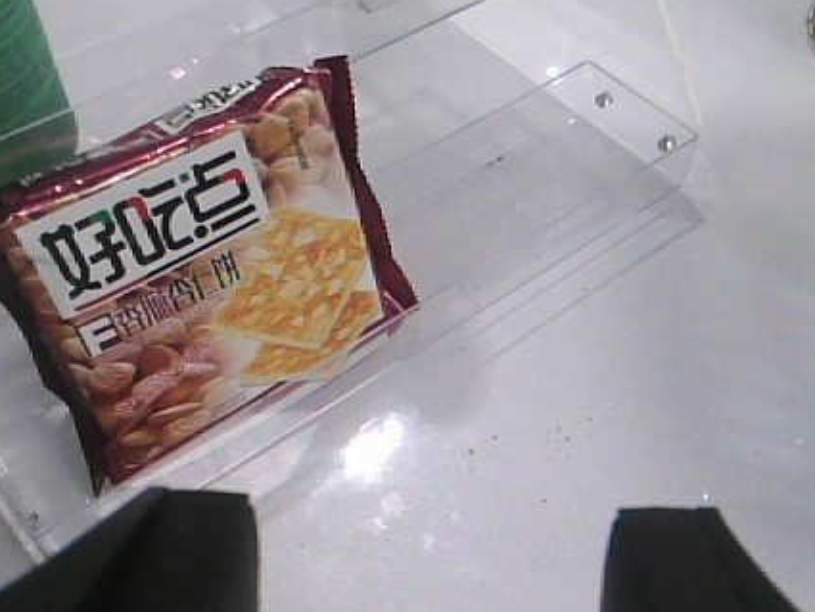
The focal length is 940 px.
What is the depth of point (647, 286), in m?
0.44
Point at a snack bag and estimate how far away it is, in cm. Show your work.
Pixel: (198, 267)
Edges: (32, 348), (369, 190)
Size in the image = sqrt((369 - 32)^2 + (348 - 190)^2) = 372 px
True size: about 13.5 cm
Distance = focal length * true size / size in the image = 940 * 13.5 / 372 = 34.1 cm
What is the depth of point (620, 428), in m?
0.39
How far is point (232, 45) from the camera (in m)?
0.34
